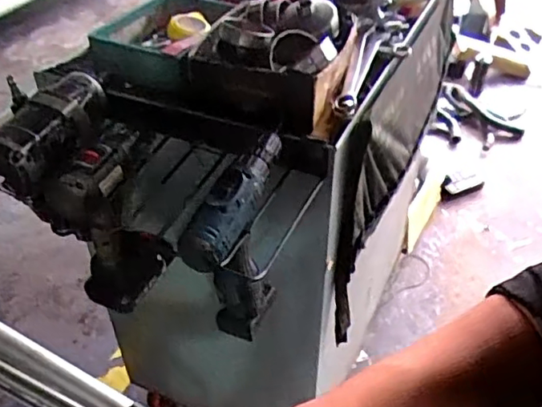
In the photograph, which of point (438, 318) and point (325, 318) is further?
point (438, 318)

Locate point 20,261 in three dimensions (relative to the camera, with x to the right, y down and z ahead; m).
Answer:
(-0.854, 0.198, 1.974)

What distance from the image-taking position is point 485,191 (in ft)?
7.037

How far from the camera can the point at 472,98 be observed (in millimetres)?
2614

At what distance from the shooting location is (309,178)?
0.699m

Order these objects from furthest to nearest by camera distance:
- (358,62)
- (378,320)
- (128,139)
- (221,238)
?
(378,320)
(358,62)
(128,139)
(221,238)

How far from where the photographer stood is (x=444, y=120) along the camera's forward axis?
97.10 inches

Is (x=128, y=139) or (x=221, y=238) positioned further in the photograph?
(x=128, y=139)

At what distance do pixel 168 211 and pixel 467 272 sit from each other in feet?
4.509

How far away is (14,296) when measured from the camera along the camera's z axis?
1.861 metres

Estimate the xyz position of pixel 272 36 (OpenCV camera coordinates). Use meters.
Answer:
(0.002, -0.213, 0.737)

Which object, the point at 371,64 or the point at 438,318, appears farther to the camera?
the point at 438,318

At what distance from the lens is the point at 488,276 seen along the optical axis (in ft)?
6.078

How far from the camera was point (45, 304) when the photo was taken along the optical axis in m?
1.892

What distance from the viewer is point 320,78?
69.7 centimetres

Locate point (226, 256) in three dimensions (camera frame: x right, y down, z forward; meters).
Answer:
(-0.046, 0.055, 0.597)

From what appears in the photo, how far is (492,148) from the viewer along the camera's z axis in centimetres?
239.4

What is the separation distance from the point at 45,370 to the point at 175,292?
44.5 centimetres

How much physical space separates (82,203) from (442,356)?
0.452m

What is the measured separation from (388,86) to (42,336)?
1324 mm

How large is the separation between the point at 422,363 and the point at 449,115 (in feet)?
7.524

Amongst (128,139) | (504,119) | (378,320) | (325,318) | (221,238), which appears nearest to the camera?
(221,238)

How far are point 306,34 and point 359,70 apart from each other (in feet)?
0.332
